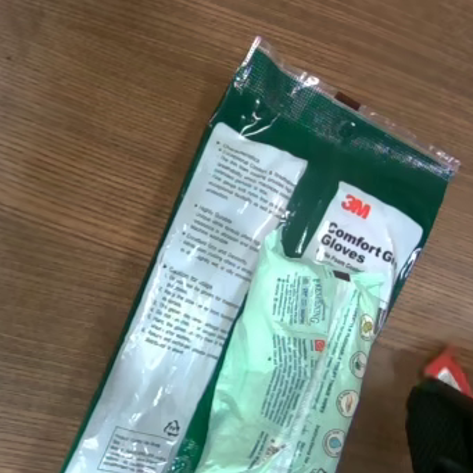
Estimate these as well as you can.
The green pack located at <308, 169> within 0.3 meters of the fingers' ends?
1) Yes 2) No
1) Yes

